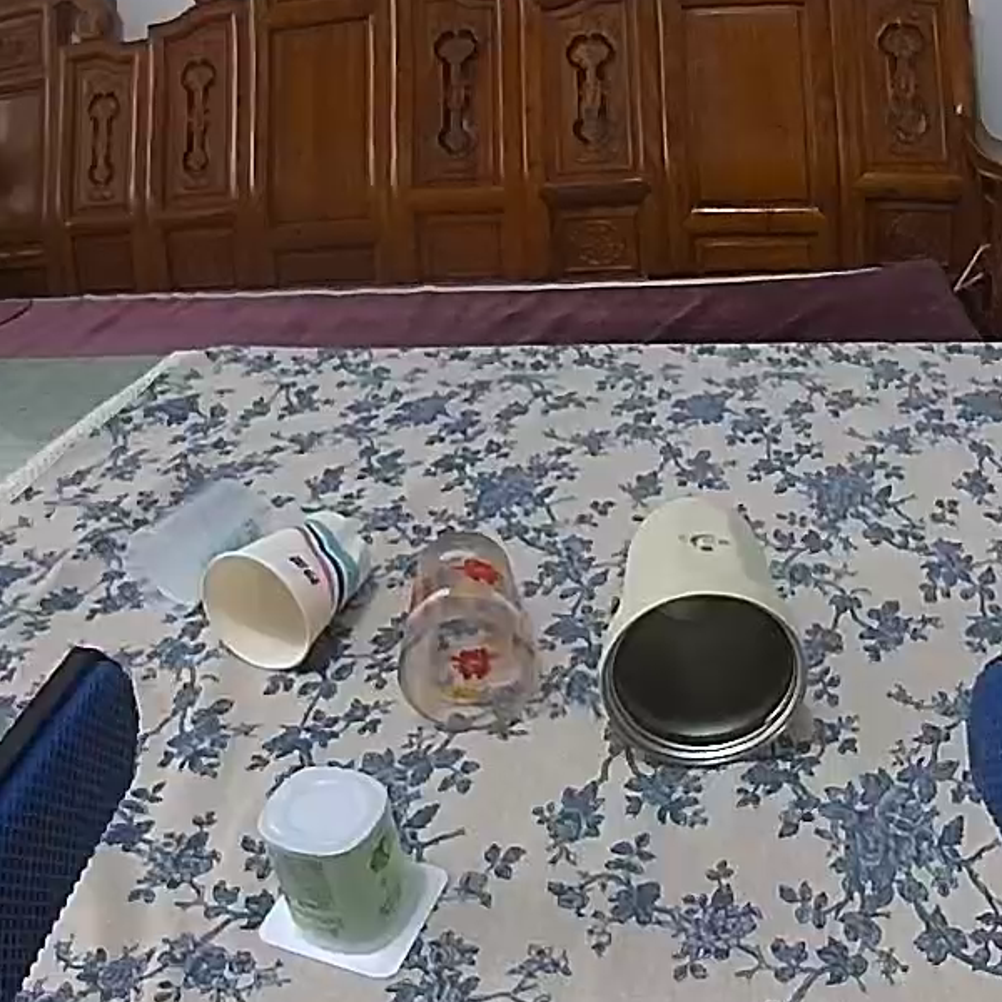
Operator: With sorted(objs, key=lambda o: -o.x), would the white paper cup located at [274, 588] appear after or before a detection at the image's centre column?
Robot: after
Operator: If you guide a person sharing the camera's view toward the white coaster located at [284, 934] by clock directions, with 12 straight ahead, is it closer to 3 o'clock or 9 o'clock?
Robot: 9 o'clock
